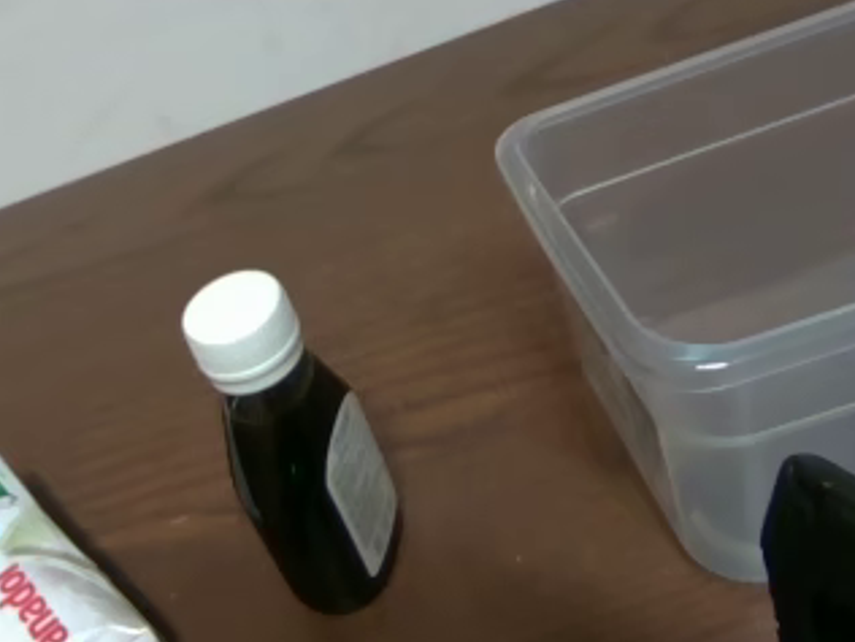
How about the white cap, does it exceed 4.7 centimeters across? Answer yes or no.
no
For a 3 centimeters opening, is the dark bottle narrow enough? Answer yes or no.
no
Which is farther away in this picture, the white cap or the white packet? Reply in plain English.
Of the white cap and the white packet, the one with the larger depth is the white packet.
